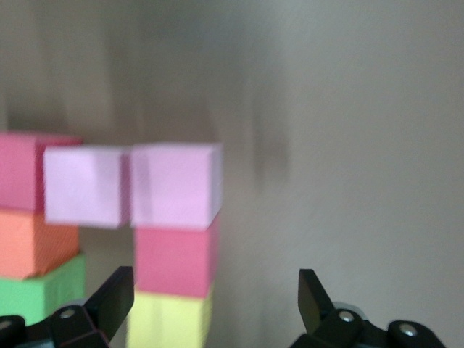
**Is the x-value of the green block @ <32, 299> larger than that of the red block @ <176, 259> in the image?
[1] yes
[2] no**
2

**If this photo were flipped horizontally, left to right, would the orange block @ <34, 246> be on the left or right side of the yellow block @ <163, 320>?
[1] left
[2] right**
2

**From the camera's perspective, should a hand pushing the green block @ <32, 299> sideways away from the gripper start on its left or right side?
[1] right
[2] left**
1

